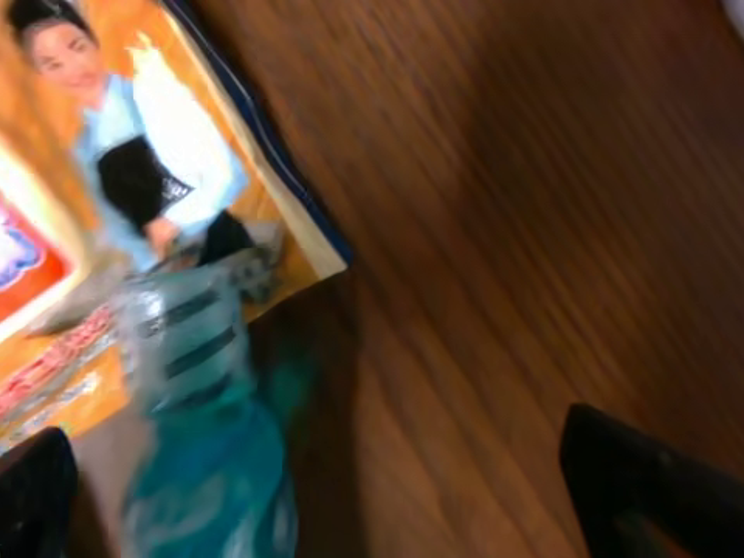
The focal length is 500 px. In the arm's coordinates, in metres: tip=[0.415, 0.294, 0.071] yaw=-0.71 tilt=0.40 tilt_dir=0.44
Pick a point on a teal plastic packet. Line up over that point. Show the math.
Teal plastic packet: at (219, 423)
Going straight down, the gripper lands at: (265, 367)
Error right in the picture ≈ -0.015 m
Error up in the picture ≈ -0.007 m
Picture right, in the arm's axes = (cos(yaw), sin(yaw)) = (cos(-0.71), sin(-0.71)) = (0.758, -0.652)
Picture up, in the arm's axes = (-sin(yaw), cos(yaw)) = (0.652, 0.758)
Move = error right × picture right + error up × picture up = -0.015 × (0.758, -0.652) + (-0.007) × (0.652, 0.758) = (-0.016, 0.004) m
New position = tip + move = (0.415, 0.294) + (-0.016, 0.004) = (0.399, 0.298) m
Length of the move = √((-0.016)² + 0.004²) = 0.016 m
Lined up before moving (within 0.02 m)? 0.016 < 0.02, so yes
